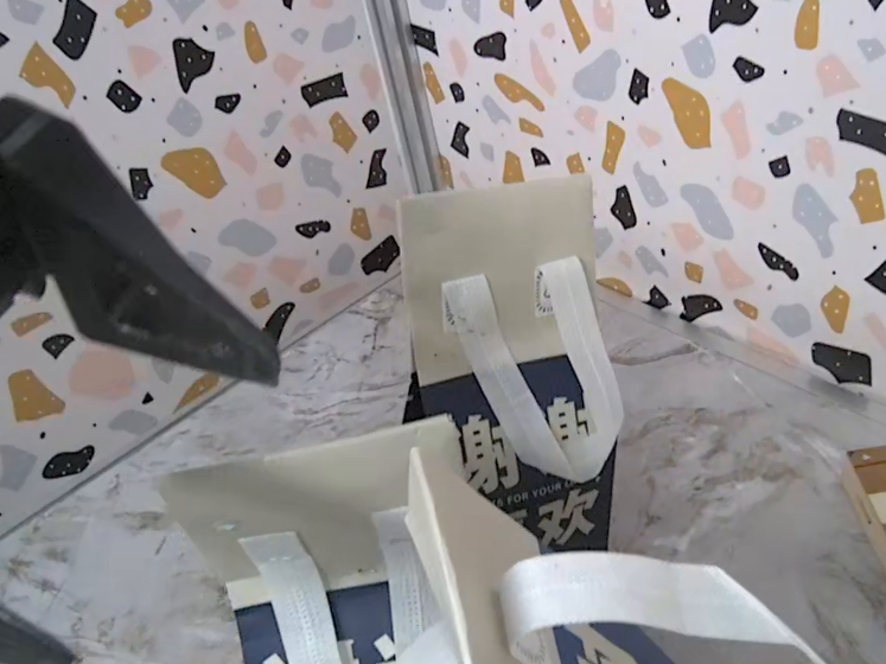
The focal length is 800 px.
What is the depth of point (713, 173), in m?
0.695
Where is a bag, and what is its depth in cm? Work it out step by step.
Location: (515, 374)
Edge pixels: (414, 366), (610, 362)
Apparent size = √((610 − 414)² + (366 − 362)²) = 196 px
Actual size ≈ 11.6 cm
Distance = focal length × actual size ÷ apparent size = 800 × 11.6 ÷ 196 = 47.3 cm
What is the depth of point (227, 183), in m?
0.810
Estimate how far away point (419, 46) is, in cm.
86.4
